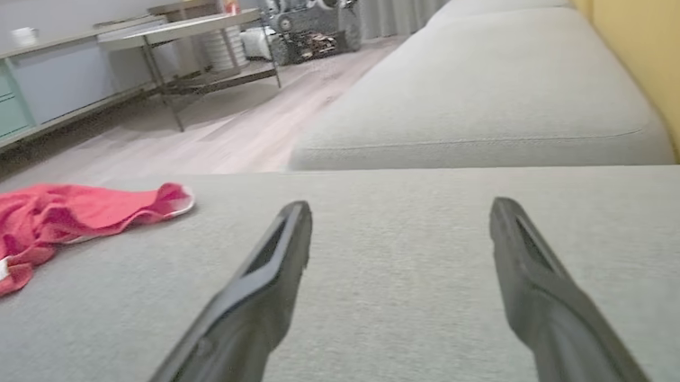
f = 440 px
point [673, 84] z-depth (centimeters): 54.6
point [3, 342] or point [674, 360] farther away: point [3, 342]
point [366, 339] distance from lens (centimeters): 24.5
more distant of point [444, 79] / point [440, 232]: point [444, 79]
